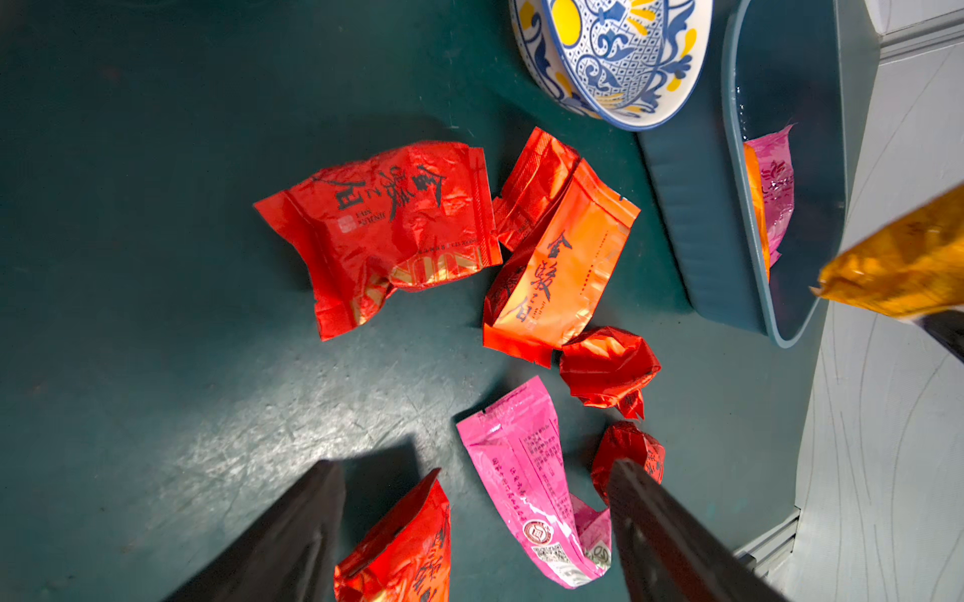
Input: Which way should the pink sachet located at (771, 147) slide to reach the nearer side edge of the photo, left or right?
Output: Right
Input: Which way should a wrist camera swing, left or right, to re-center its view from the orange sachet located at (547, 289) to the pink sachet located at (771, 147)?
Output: Right
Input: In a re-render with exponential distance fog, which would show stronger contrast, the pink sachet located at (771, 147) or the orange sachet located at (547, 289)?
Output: The orange sachet
